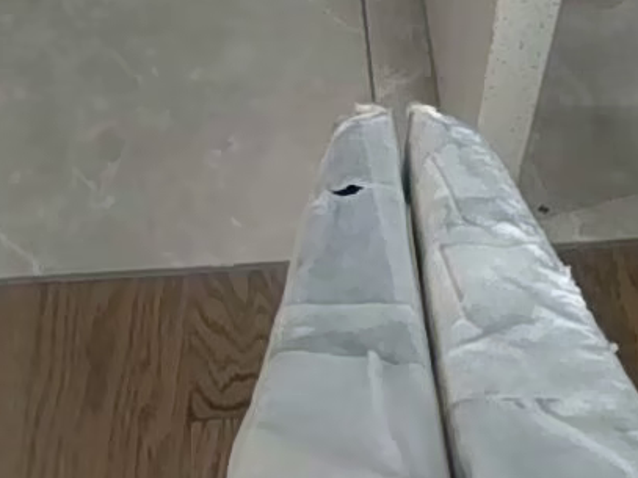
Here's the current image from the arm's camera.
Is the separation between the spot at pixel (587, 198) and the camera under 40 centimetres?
no
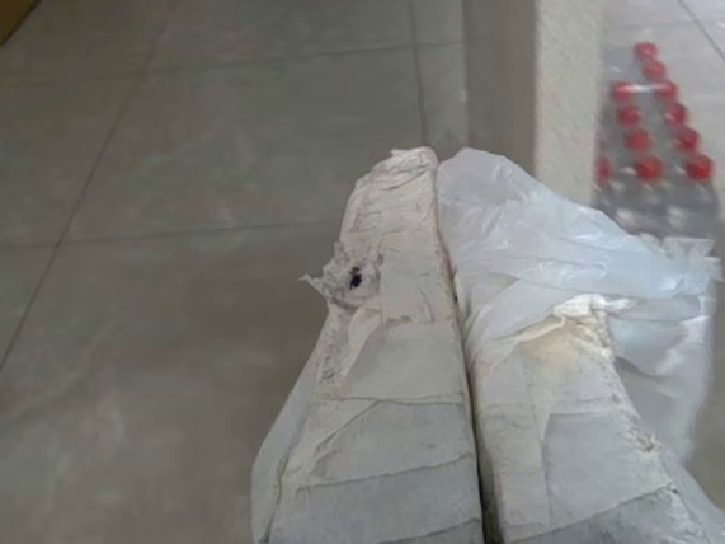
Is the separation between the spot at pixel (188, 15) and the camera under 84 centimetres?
no
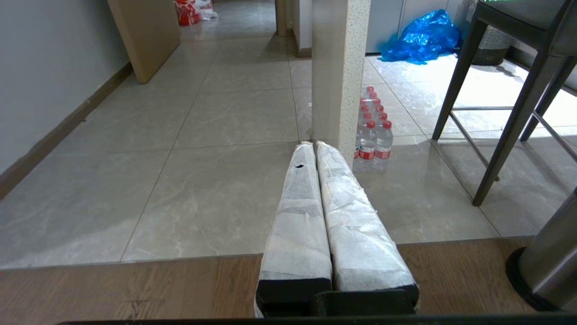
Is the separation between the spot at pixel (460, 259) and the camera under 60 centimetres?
no
